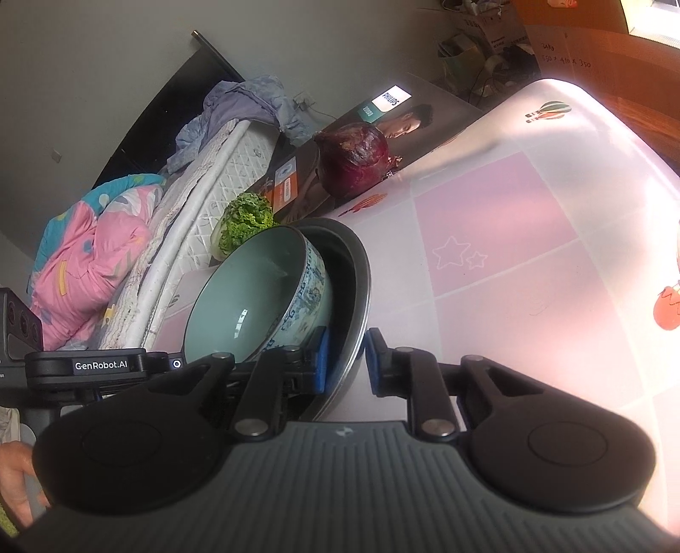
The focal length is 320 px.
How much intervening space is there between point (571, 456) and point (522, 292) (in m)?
0.128

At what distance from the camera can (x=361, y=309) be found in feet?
0.489

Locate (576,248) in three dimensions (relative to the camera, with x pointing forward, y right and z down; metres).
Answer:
(0.143, 0.131, -0.006)

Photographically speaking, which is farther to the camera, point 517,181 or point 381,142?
point 381,142

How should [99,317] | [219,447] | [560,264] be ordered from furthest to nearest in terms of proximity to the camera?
[99,317] → [560,264] → [219,447]

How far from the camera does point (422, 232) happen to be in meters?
0.228

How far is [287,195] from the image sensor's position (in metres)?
0.558

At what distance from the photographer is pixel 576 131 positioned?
0.619 ft

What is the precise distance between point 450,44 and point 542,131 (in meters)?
1.296

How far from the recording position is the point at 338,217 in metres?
0.328

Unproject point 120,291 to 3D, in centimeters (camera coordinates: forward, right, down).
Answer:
(64.9, -55.5, 7.8)

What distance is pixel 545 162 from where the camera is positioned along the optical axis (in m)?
0.190

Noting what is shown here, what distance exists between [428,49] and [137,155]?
1.741m

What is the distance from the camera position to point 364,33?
123.0 cm

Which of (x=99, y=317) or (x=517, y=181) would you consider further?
(x=99, y=317)

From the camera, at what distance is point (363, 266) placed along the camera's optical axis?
16.3 centimetres

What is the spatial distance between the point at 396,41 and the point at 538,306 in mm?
1552

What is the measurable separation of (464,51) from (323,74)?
0.702 meters

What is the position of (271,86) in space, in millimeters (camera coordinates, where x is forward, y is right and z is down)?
(1210, -312, -754)

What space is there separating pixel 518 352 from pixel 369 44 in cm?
156.6

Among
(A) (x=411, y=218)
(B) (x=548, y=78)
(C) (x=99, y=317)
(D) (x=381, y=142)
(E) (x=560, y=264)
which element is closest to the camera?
(E) (x=560, y=264)

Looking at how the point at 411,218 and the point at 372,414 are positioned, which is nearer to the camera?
the point at 372,414

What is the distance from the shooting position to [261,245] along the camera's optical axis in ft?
0.683
